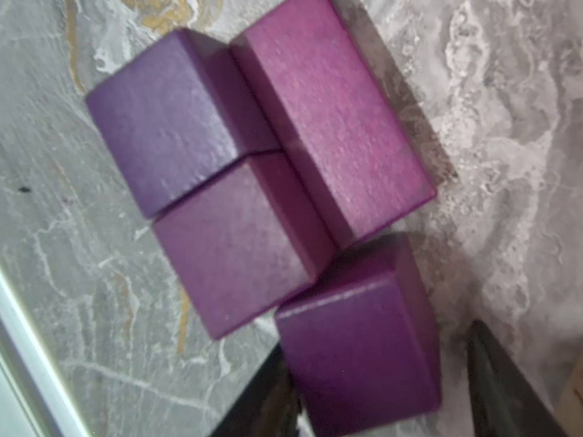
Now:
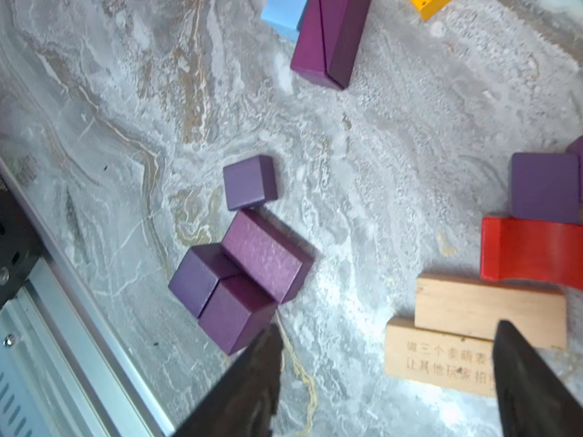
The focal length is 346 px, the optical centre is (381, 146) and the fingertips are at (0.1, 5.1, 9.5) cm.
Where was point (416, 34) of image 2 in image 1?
out of view
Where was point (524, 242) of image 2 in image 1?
out of view
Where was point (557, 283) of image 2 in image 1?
out of view
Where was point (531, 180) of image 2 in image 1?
out of view
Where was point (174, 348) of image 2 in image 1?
[65, 213]
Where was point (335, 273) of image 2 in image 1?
[488, 201]
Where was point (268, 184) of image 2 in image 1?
out of view
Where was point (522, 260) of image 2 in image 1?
out of view
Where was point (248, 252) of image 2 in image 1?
[301, 97]
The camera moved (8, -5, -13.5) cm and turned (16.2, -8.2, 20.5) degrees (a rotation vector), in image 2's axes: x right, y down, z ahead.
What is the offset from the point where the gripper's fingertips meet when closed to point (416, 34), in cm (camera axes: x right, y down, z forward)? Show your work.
In image 1: out of view, so can't triangulate
Depth by eye ≈ 22.7 cm
Right of the camera ≈ 2.3 cm
Down from the camera ≈ -6.9 cm
Offset = (right, down, depth) − fingertips = (2.3, -6.9, 22.7) − (0.1, 5.1, 9.5) = (2.2, -12.0, 13.2) cm
Between the fingers? no
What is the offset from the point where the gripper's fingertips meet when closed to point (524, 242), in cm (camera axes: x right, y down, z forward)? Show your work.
In image 1: out of view, so can't triangulate
Depth by eye ≈ 17.6 cm
Right of the camera ≈ 7.3 cm
Down from the camera ≈ 4.5 cm
Offset = (right, down, depth) − fingertips = (7.3, 4.5, 17.6) − (0.1, 5.1, 9.5) = (7.2, -0.6, 8.1) cm
Between the fingers? no
